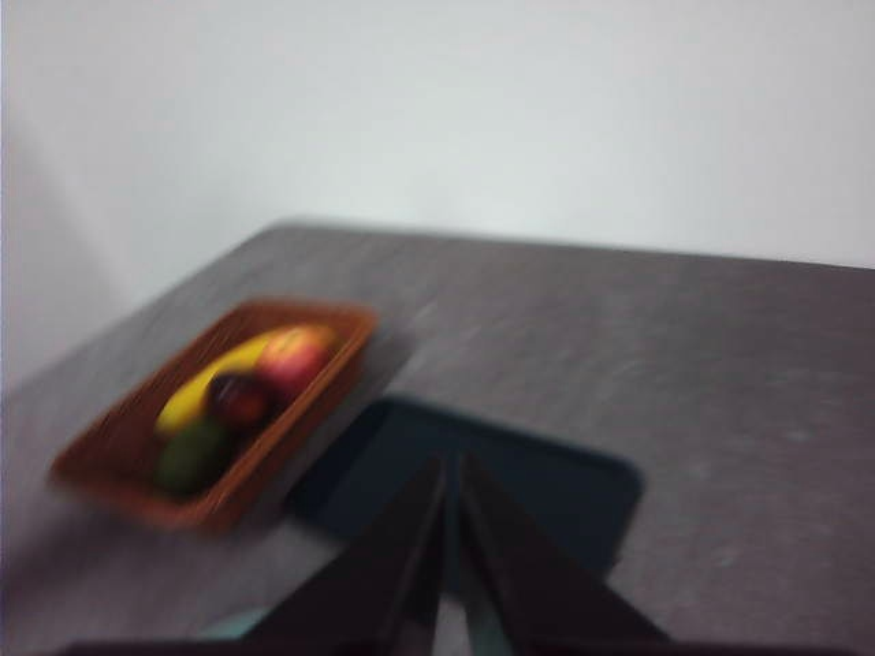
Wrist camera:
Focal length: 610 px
the dark tray at x=581, y=492 left-right offset from the jaws: 4.1 inches right
TCP advance needed to reach the dark tray at x=581, y=492: 12.0 inches
the dark tray at x=581, y=492 vert. offset from the gripper axis, wrist cam: 9.0 inches down
